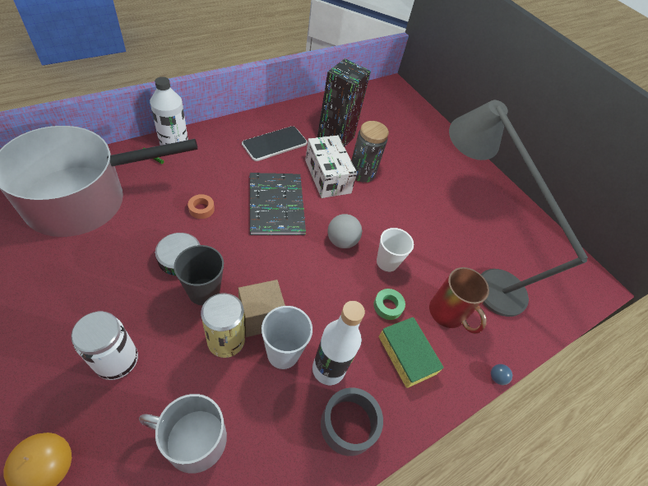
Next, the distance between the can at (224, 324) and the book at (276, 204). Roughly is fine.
37 centimetres or so.

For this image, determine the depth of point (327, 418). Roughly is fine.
Maybe 66 centimetres.

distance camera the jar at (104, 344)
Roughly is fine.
Roughly 60 centimetres.

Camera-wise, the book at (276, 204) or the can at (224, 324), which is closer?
The can is closest.

